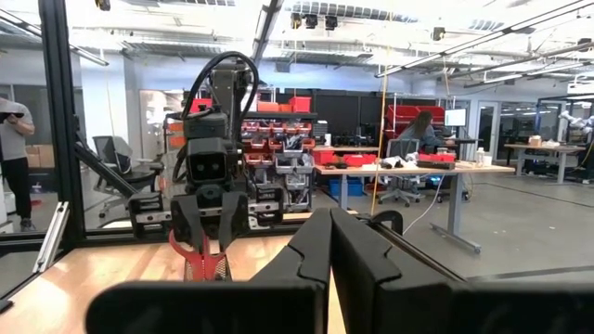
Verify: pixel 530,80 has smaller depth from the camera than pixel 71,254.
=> nope
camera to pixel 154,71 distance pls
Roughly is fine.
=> Around 4.7 metres.
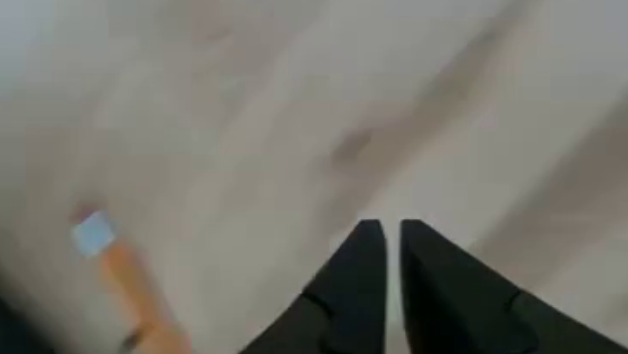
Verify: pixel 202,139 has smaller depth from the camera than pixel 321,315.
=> nope
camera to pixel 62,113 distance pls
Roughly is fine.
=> Around 0.2 metres.
